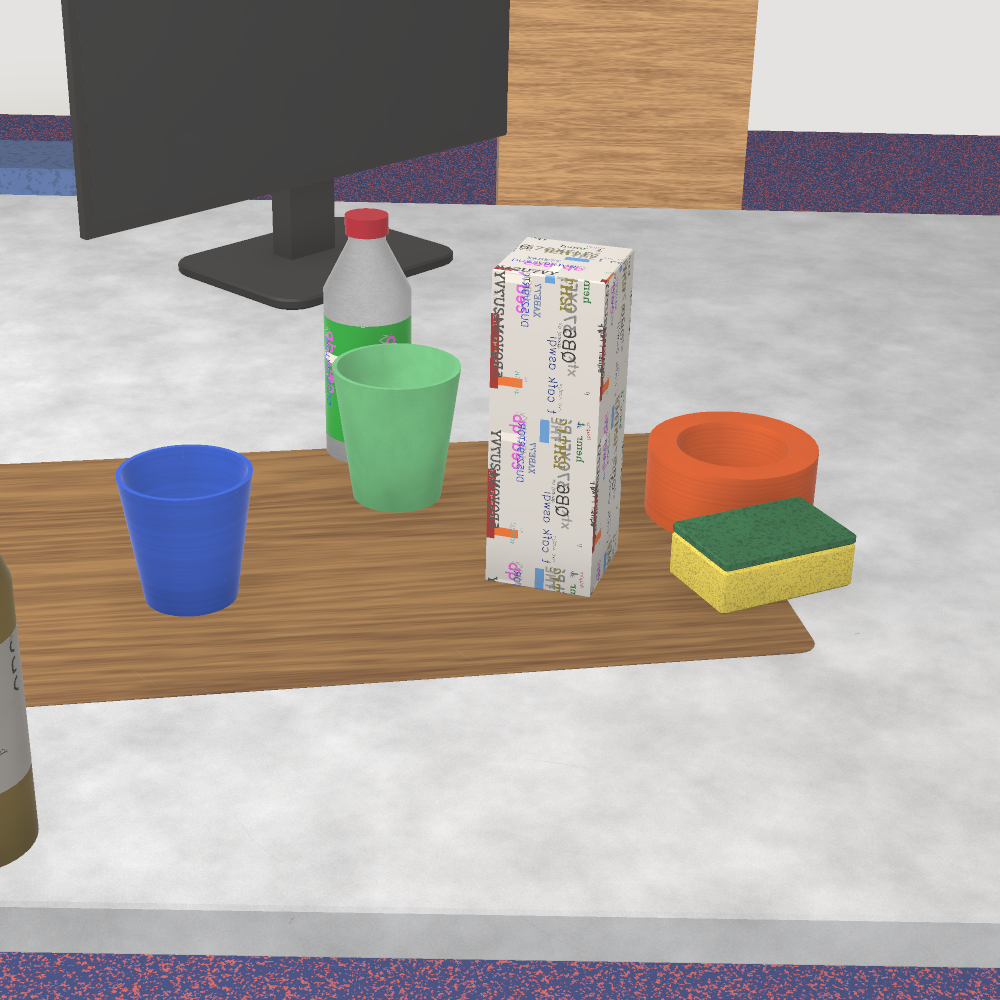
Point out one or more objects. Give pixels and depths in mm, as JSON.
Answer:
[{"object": "cup", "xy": [396, 422], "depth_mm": 1153}, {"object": "monitor", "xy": [272, 118], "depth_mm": 1564}]

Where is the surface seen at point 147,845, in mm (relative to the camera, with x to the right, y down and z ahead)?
(-169, 166, 856)

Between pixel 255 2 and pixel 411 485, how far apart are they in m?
0.548

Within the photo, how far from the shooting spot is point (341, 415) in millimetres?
1180

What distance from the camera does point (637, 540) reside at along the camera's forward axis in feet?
3.812

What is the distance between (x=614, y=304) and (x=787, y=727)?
26.2 centimetres

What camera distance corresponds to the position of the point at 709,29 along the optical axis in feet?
9.455

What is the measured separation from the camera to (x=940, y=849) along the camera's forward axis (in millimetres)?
867

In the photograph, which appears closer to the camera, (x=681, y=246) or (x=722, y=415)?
(x=722, y=415)

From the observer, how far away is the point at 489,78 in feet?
5.772

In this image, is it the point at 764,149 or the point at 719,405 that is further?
the point at 764,149

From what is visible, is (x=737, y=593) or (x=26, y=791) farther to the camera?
(x=737, y=593)

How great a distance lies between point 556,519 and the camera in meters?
1.074

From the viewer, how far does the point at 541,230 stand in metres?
1.784

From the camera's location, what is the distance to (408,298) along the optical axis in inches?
48.39

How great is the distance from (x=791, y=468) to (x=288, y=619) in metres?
0.341

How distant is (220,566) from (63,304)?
1.930 ft

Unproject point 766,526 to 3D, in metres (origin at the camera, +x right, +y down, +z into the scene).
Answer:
(0.165, 0.016, 1.104)
